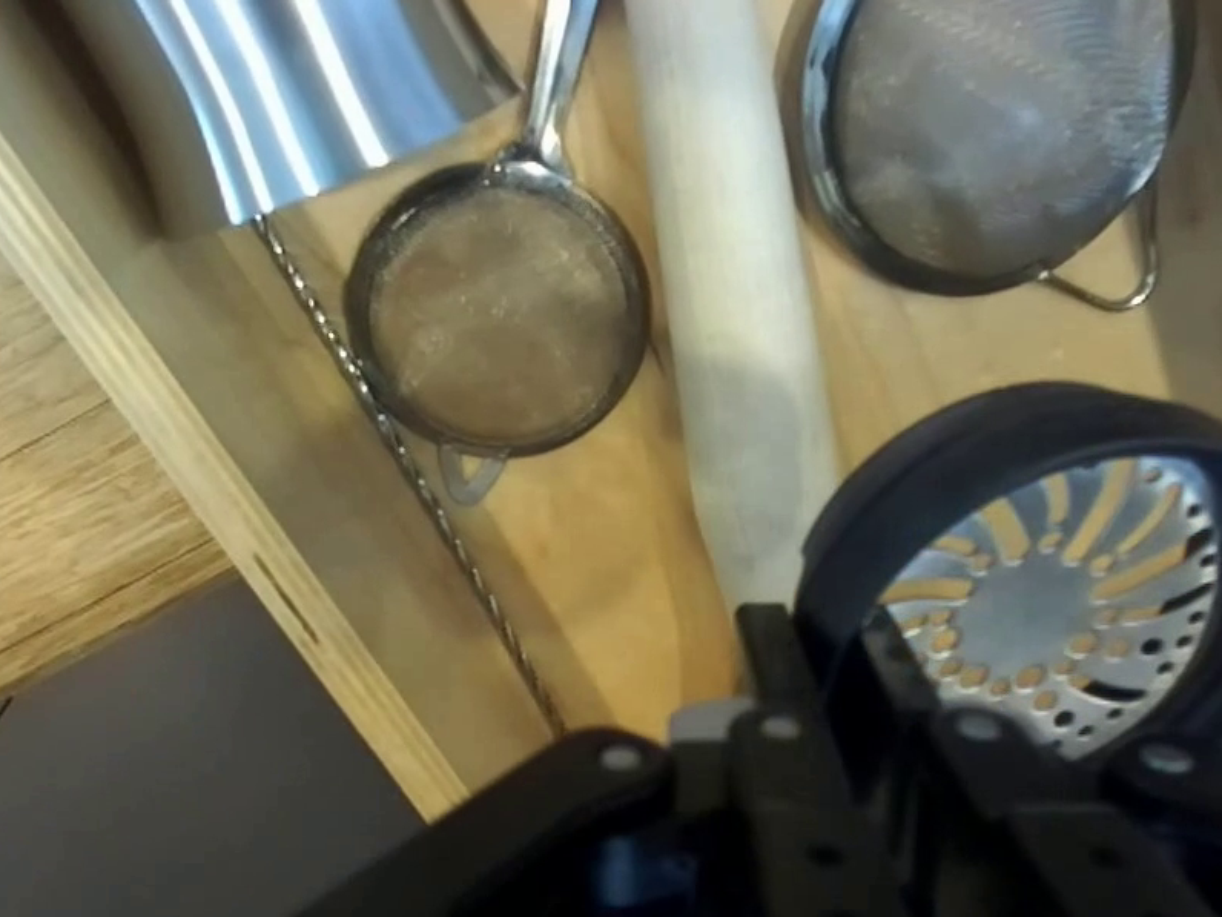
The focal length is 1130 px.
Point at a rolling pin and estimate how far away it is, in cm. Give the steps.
Pixel: (757, 427)
Edges: (666, 307), (807, 285)
Size in pixels = √((807 − 666)² + (307 − 285)²) = 143 px
True size ≈ 3.4 cm
Distance from the camera = focal length × true size ÷ size in pixels = 1130 × 3.4 ÷ 143 = 26.9 cm
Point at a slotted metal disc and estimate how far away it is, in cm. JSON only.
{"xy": [1050, 604], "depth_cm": 17.9}
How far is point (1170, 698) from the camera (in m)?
0.185
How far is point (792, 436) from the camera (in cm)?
27.4
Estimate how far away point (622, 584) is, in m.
0.330
